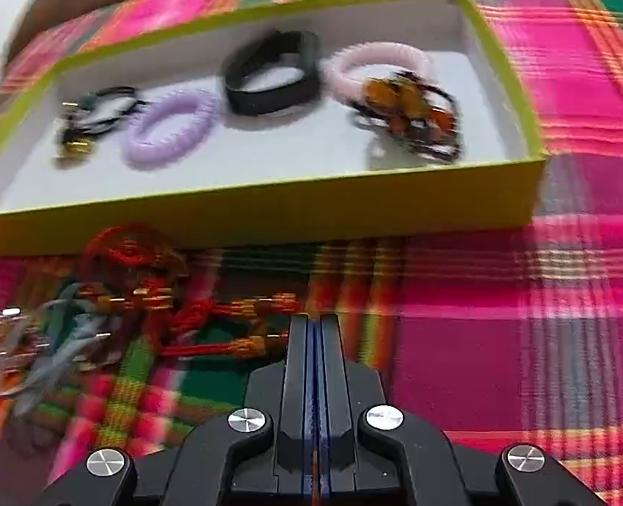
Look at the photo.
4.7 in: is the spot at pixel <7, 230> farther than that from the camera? Yes
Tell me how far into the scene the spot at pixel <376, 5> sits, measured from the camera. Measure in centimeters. 22.4 cm
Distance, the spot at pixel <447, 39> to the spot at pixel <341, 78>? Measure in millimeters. 72 mm
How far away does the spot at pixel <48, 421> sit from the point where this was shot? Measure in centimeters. 13.9 cm
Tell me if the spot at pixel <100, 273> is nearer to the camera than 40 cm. Yes
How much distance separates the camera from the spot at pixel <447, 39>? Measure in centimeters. 22.5 cm
